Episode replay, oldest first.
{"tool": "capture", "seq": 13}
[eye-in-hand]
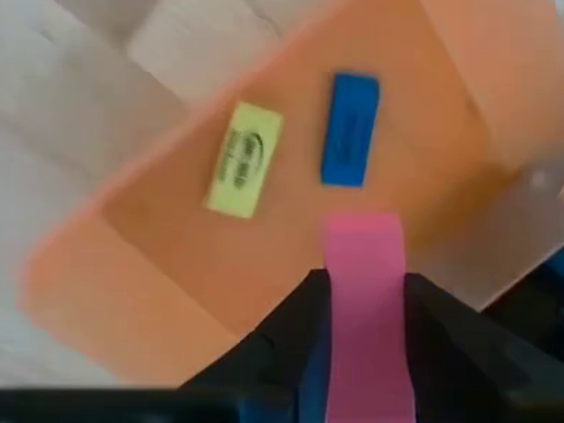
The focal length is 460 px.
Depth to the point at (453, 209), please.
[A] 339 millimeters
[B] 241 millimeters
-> [B] 241 millimeters
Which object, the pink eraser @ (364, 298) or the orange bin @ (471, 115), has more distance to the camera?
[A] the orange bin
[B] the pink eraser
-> [A] the orange bin
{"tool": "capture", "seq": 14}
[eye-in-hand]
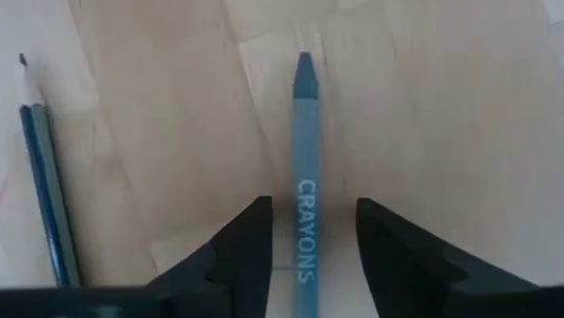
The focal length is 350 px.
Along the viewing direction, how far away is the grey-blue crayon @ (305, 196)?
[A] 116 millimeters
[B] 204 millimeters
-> [A] 116 millimeters
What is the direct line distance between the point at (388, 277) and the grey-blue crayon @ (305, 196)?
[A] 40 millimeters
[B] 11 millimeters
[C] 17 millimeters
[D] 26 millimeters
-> [A] 40 millimeters
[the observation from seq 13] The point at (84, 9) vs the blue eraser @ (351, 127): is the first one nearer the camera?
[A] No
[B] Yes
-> [B] Yes
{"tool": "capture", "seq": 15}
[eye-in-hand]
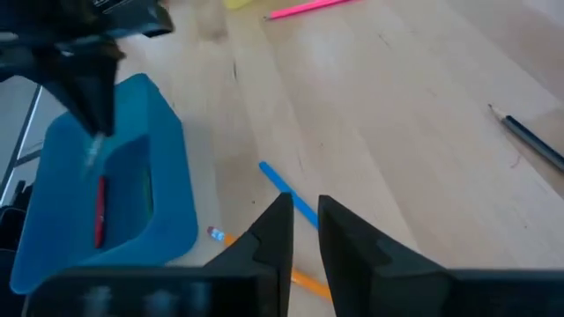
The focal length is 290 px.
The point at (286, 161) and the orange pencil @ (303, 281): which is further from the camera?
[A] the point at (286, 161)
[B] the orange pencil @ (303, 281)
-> [A] the point at (286, 161)
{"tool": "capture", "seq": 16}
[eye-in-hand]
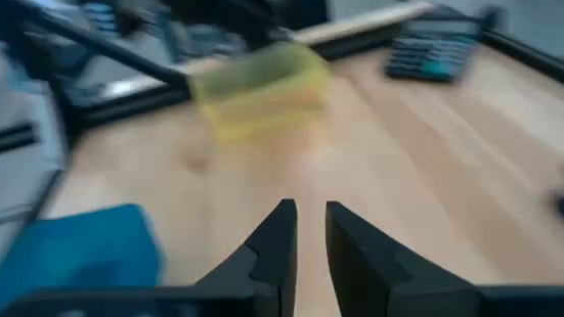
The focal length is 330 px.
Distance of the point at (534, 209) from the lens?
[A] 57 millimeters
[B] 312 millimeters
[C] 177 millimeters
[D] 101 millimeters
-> [B] 312 millimeters
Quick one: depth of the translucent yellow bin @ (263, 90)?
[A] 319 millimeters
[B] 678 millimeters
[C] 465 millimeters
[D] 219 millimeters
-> [C] 465 millimeters
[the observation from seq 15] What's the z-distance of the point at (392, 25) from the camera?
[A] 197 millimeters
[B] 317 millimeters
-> [B] 317 millimeters
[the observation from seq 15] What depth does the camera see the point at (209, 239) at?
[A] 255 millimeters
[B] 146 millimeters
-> [A] 255 millimeters
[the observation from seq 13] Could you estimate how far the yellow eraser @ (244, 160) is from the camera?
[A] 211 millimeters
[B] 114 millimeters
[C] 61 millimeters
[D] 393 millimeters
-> [A] 211 millimeters
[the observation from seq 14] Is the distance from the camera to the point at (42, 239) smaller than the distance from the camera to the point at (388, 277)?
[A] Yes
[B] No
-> [B] No
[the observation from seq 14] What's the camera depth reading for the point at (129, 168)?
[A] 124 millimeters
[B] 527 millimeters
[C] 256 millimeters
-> [A] 124 millimeters
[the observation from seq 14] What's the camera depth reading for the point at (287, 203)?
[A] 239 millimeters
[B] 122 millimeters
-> [B] 122 millimeters
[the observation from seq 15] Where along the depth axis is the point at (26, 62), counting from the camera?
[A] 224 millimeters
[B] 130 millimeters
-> [A] 224 millimeters
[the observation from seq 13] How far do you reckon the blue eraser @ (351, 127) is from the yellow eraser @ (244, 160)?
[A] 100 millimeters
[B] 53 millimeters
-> [B] 53 millimeters
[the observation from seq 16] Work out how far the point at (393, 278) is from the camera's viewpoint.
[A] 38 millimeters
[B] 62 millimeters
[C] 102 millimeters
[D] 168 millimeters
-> [B] 62 millimeters
